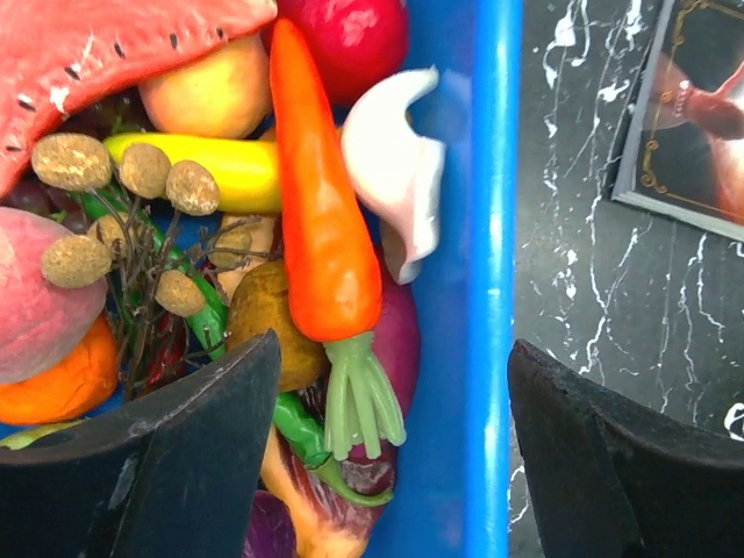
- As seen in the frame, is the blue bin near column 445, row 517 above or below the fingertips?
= below
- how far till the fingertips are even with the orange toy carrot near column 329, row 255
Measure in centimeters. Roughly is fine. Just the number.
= 6
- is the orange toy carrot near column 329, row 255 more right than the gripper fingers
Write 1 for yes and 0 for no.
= 0
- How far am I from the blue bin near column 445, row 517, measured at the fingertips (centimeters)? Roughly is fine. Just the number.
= 11
